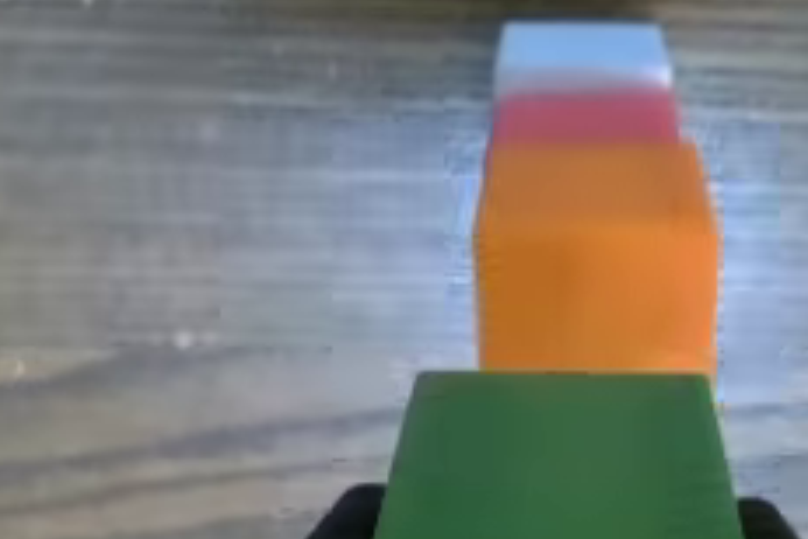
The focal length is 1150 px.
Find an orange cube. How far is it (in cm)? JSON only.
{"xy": [599, 225], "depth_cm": 12.4}
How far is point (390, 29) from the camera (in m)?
0.191
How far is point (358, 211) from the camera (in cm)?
20.3
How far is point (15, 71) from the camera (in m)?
0.195
